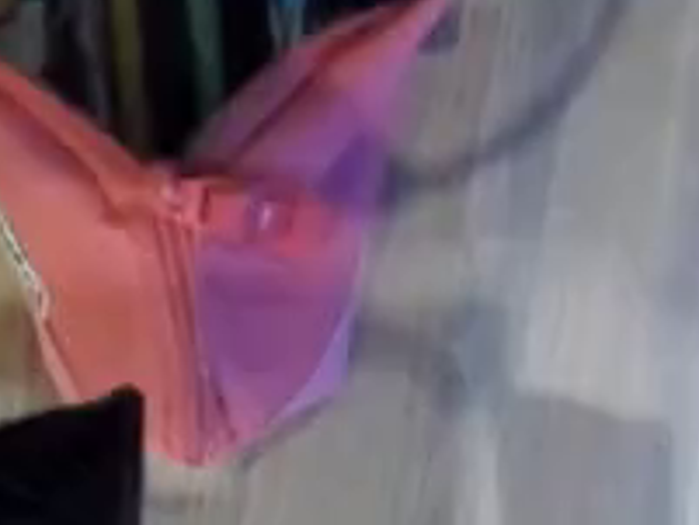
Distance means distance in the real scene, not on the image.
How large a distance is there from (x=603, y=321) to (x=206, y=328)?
13.1 centimetres

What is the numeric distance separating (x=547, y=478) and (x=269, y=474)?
7.7 centimetres

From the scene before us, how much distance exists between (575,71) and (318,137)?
109 mm

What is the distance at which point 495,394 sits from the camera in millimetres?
366

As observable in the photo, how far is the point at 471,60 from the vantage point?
380 mm

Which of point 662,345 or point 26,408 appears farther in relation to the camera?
point 662,345

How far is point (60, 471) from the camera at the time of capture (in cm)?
15.1

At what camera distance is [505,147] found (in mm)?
378

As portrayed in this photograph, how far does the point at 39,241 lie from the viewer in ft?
1.003

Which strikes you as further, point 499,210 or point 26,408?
point 499,210

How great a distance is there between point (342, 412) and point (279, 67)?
10.6cm

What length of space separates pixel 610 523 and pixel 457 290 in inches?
3.04

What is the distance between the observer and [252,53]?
0.344m

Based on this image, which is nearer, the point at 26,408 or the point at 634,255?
the point at 26,408

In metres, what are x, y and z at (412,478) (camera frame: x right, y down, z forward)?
(0.017, 0.061, 0.359)

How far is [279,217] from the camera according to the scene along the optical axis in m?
0.299

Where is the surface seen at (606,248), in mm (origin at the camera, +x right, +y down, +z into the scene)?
(71, -3, 376)

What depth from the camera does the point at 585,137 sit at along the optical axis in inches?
15.00

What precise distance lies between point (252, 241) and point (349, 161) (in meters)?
0.037

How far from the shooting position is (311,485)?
355 mm

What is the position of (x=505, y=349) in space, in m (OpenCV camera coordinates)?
(0.043, 0.025, 0.368)
